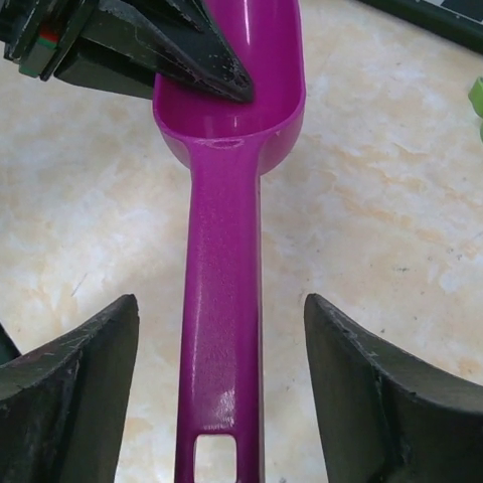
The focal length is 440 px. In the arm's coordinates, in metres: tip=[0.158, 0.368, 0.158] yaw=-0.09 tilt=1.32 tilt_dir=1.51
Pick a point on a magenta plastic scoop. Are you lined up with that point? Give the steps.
Magenta plastic scoop: pixel (231, 140)
Where the gripper would land if lowered straight down: (222, 304)
Error right in the picture ≈ 0.006 m
Error up in the picture ≈ 0.048 m
Picture right, in the arm's axes = (cos(yaw), sin(yaw)) = (cos(-0.09), sin(-0.09)) = (0.996, -0.090)
Picture up, in the arm's axes = (-sin(yaw), cos(yaw)) = (0.090, 0.996)
Move = error right × picture right + error up × picture up = 0.006 × (0.996, -0.090) + 0.048 × (0.090, 0.996) = (0.010, 0.047) m
Goal = tip + move = (0.158, 0.368) + (0.010, 0.047) = (0.168, 0.415) m
Distance to move = √(0.010² + 0.047²) = 0.048 m
Lined up (within 0.02 m)? 0.048 ≥ 0.02, so no
